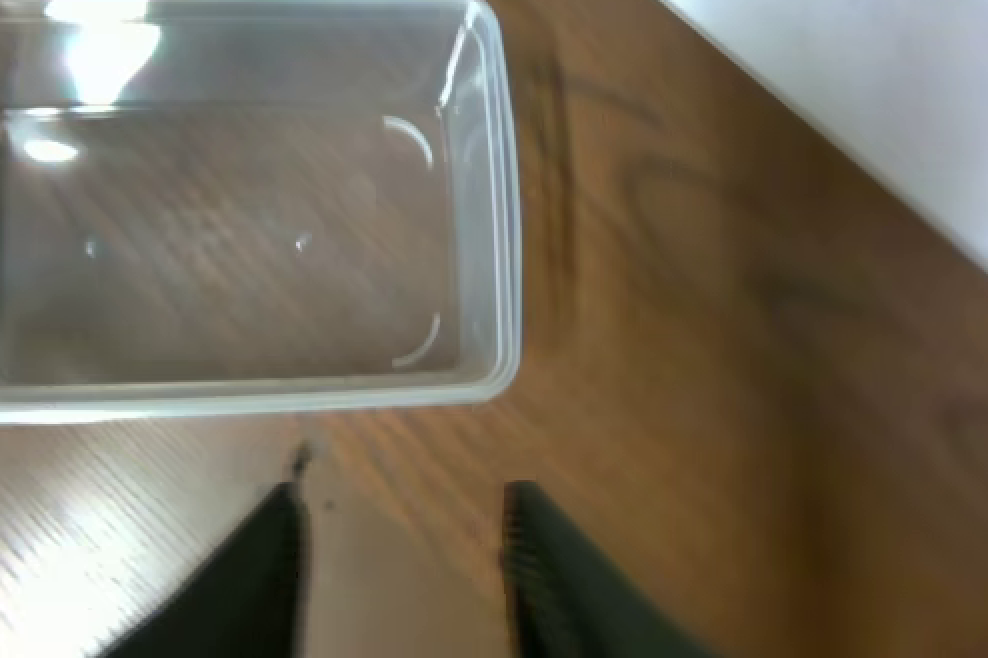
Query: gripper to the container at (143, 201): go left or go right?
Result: left
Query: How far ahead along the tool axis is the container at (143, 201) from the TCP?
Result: about 28.5 cm
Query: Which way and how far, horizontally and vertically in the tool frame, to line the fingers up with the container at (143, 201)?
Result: left 15.0 cm, down 3.3 cm
